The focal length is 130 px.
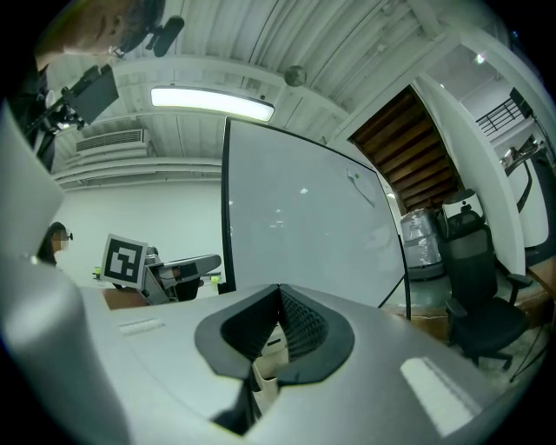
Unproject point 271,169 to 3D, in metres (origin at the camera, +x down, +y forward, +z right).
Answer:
(-0.187, 0.462, -0.028)

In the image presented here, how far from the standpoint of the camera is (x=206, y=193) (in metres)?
2.042

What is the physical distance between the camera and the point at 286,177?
48.3 centimetres

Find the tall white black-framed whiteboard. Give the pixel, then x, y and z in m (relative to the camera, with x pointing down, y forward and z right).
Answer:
[305,216], at (-0.014, 0.466, 0.094)

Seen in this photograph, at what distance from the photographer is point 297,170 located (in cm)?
52.5

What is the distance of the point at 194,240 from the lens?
174.5 centimetres

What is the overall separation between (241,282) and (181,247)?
1905 mm

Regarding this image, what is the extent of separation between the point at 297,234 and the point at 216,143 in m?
2.088

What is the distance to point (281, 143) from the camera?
537 millimetres

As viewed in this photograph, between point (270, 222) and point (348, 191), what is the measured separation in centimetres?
51.1

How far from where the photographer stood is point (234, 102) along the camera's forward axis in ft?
3.057

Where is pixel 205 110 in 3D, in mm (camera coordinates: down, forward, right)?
(-1152, 1025, -772)

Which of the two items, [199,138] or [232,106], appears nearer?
[232,106]

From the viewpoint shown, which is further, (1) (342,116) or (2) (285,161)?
(1) (342,116)

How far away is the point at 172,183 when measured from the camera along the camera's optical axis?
6.063 ft

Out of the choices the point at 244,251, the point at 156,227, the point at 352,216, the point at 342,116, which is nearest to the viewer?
the point at 244,251

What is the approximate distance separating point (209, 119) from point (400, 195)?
355.7 cm

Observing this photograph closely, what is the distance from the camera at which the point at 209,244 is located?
1.816 m
